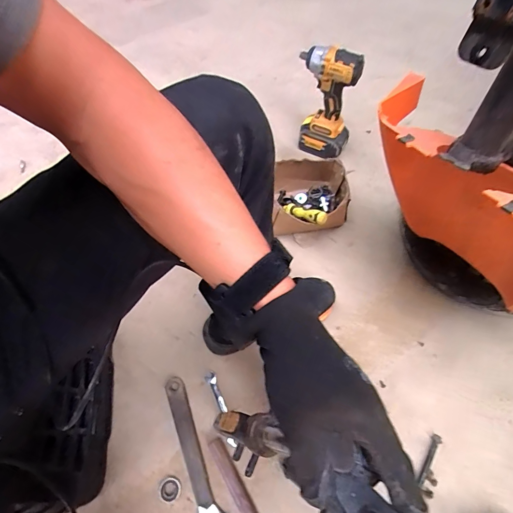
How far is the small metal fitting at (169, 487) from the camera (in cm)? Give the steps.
Opposite edges: (169, 475), (169, 503)
Physical size parallel to the image plane ≈ 4.5 cm
Size in the image = 503 − 475 = 28 px
Focal length ≈ 340 px
Depth = focal length × physical size ÷ size in the image = 340 × 4.5 ÷ 28 = 54.6 cm
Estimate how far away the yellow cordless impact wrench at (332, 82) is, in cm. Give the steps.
Opposite edges: (332, 46), (330, 158)
Physical size parallel to the image plane ≈ 28.0 cm
Size in the image = √((332 − 330)² + (158 − 46)²) = 112 px
Depth = focal length × physical size ÷ size in the image = 340 × 28.0 ÷ 112 = 85.0 cm
